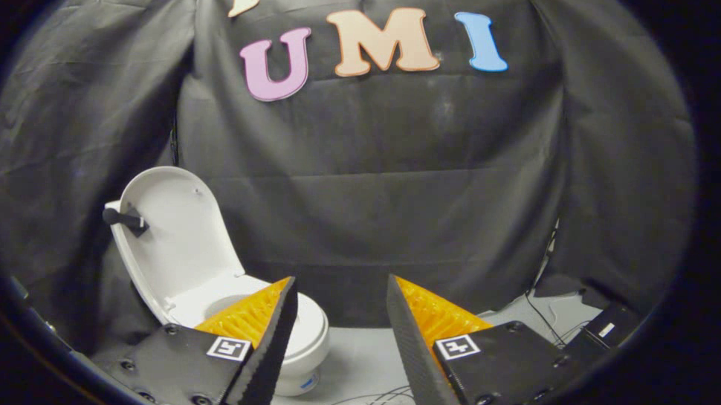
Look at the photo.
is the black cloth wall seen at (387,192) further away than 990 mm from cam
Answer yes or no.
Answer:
no
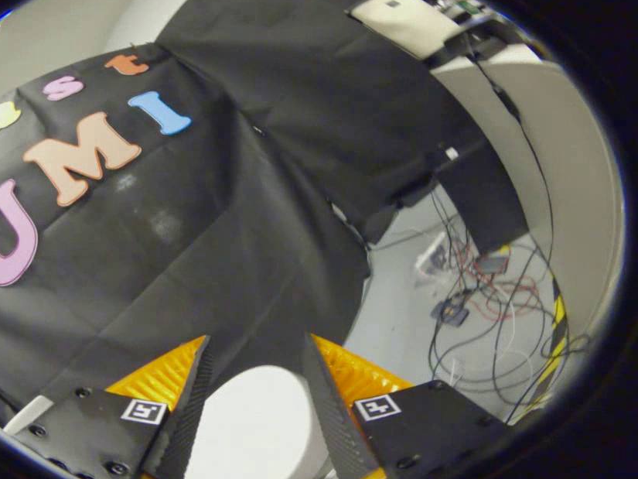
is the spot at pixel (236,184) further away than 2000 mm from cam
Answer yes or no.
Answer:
no
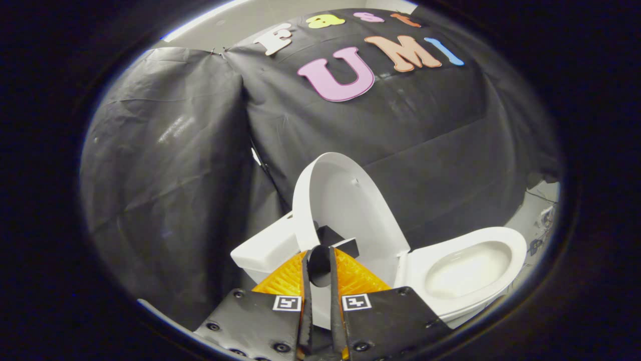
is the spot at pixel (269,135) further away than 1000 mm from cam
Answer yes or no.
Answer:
no
